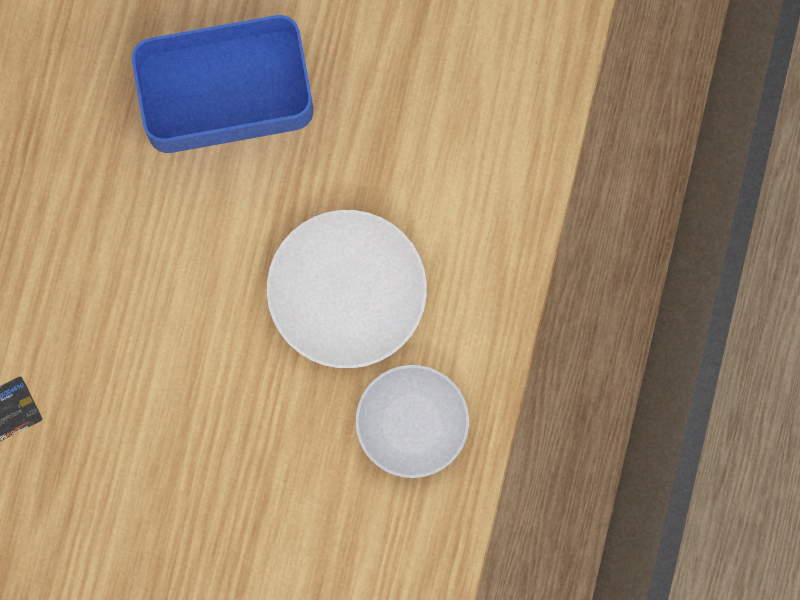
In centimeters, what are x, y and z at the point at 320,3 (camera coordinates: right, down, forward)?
(-8.7, -32.4, 338.4)

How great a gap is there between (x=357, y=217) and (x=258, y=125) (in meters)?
0.14

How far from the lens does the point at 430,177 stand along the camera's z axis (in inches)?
132.15

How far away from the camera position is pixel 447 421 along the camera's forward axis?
331.2 cm

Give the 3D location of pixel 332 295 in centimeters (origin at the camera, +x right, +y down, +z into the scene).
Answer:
(-7.3, -0.5, 333.5)

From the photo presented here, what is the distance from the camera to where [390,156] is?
3.36 m

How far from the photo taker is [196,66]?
3372 millimetres

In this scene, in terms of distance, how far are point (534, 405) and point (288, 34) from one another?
99.9cm

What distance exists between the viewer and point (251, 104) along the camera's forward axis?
11.042ft

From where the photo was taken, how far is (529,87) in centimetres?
337.0

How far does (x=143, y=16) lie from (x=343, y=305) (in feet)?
1.27

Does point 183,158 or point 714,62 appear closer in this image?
point 183,158

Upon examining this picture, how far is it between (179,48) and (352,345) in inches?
14.82

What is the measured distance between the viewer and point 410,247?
10.869ft

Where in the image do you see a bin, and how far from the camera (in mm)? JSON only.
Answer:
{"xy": [222, 84], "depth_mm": 3369}

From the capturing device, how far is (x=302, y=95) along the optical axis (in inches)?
132.55
